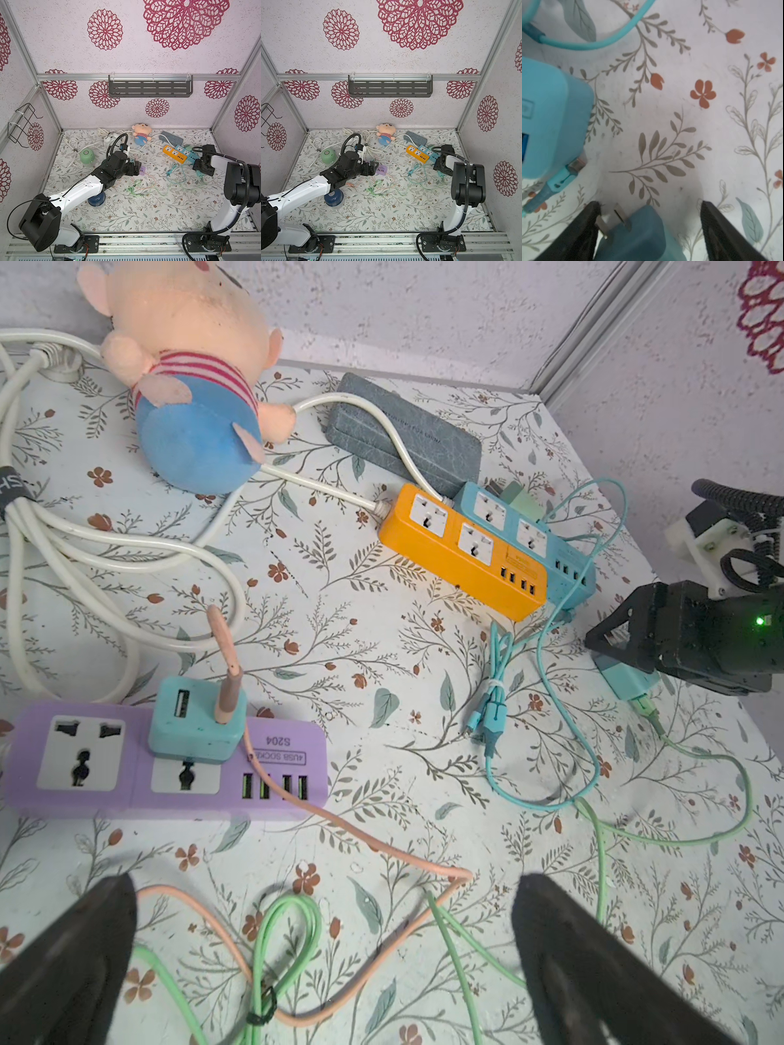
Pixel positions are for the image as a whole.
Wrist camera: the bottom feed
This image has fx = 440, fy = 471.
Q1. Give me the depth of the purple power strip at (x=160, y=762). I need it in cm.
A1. 20.6

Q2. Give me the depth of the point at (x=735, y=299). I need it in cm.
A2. 55.4

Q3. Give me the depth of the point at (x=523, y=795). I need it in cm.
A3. 34.6

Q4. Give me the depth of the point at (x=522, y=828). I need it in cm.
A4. 33.2

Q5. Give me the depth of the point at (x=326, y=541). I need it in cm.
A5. 35.5

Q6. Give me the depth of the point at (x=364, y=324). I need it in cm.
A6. 48.2

